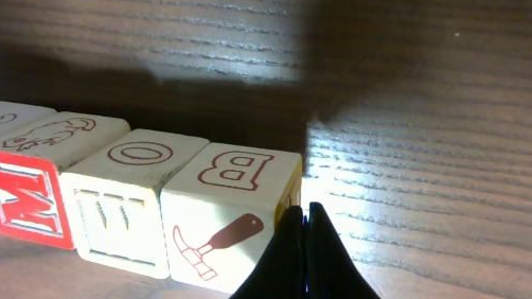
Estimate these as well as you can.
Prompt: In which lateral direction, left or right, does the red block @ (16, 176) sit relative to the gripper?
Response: left

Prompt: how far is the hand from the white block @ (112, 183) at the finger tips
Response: 50 mm

